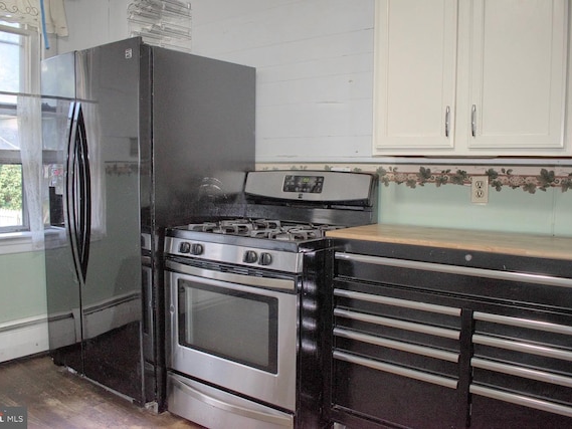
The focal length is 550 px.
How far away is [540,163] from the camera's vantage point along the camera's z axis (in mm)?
2282

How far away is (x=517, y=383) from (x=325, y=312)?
77cm

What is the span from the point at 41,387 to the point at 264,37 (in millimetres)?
2335

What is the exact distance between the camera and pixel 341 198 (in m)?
2.69

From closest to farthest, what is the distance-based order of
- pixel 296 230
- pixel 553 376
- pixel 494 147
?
pixel 553 376 → pixel 494 147 → pixel 296 230

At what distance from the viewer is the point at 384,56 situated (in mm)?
2345

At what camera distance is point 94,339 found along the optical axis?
2960mm

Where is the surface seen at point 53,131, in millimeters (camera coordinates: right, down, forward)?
(-1315, -472, 3084)

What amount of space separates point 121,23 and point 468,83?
2646 millimetres

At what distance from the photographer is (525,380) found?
1869 millimetres

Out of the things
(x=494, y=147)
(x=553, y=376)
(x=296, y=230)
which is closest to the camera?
(x=553, y=376)

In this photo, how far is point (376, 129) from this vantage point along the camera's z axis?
240 centimetres

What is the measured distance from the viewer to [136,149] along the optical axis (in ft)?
8.48

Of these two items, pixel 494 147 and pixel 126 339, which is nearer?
pixel 494 147

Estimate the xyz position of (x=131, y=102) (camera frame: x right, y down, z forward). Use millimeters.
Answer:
(-737, -531, 2597)

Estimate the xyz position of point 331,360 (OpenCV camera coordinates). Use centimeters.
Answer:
(19, 61, 231)

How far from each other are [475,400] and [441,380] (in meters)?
0.13

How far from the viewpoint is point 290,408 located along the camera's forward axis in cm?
224

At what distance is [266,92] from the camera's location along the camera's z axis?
3124 millimetres

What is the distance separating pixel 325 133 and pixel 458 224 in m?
0.86

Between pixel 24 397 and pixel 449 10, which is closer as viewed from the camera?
pixel 449 10

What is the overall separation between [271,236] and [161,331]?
31.0 inches

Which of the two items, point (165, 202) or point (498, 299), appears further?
point (165, 202)
